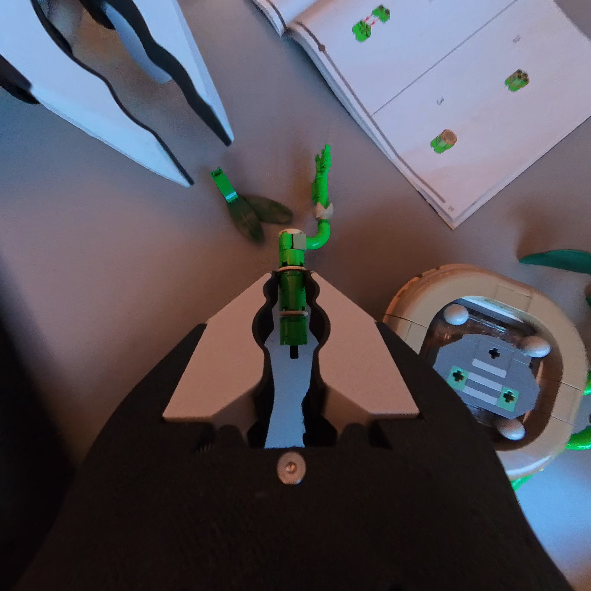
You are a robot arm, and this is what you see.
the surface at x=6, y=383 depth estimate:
0.15 meters
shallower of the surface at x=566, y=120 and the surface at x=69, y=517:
The surface at x=69, y=517
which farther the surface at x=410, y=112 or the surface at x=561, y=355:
The surface at x=410, y=112
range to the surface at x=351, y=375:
0.07 meters
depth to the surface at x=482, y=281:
0.12 meters
